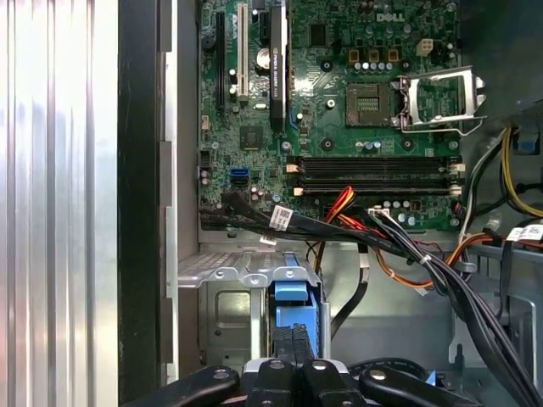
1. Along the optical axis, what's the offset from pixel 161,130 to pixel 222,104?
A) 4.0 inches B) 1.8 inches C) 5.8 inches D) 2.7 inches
C
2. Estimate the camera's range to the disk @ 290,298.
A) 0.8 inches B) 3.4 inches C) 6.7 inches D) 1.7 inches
C
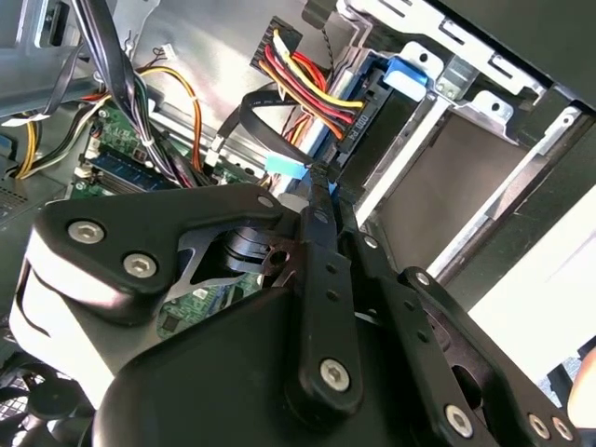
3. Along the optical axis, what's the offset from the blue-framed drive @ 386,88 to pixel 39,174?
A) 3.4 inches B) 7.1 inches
B
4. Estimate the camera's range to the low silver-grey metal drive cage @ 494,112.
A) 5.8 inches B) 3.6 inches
A
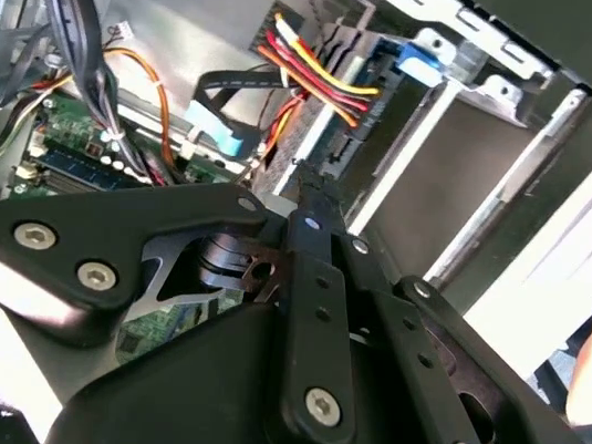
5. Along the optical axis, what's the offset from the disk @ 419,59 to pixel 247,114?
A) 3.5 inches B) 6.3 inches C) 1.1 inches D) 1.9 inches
B
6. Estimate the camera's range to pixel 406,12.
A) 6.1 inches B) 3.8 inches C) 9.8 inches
A
